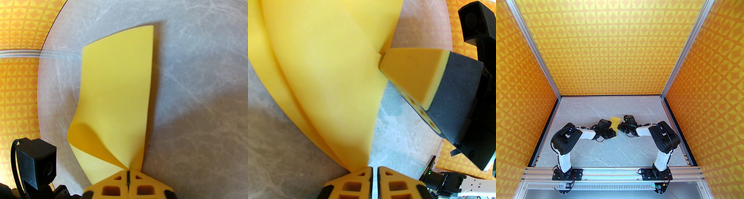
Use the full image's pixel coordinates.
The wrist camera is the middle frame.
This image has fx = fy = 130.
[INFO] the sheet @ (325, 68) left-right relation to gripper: left
